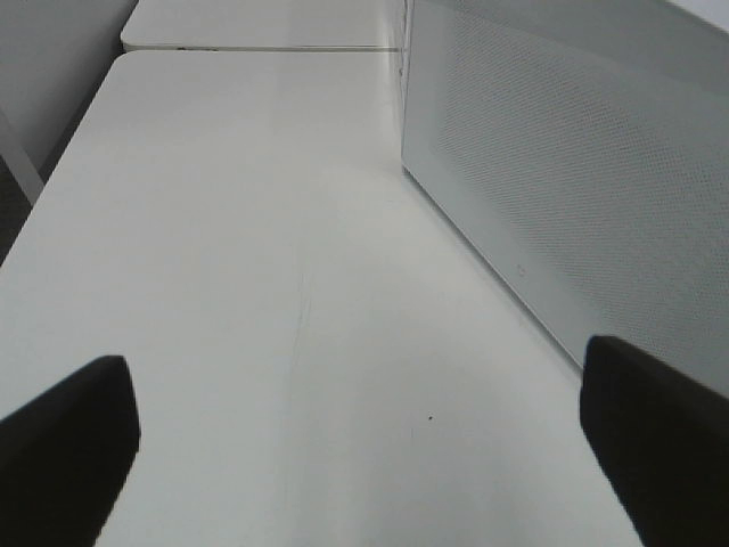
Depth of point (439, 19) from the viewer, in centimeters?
Around 40.0 centimeters.
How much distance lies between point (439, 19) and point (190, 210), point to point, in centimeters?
Around 26.7 centimeters, point to point.
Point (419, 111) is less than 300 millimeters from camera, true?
No.
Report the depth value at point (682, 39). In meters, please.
It's about 0.244 meters away.
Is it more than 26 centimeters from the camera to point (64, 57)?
Yes.
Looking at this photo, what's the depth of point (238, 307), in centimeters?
That's 43.4 centimeters.
